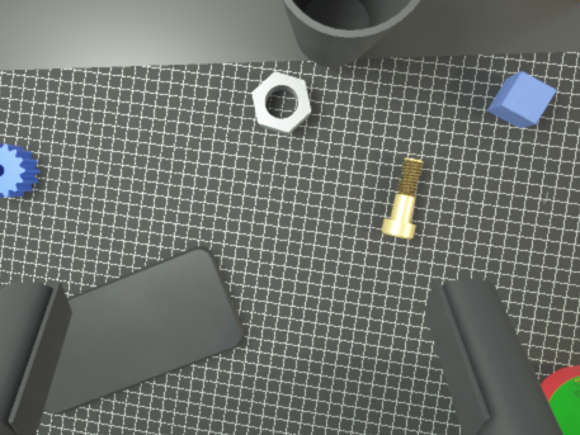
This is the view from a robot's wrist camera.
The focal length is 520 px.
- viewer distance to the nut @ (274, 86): 12.3 inches
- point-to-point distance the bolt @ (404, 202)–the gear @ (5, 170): 9.6 inches
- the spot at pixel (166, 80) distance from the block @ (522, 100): 8.3 inches
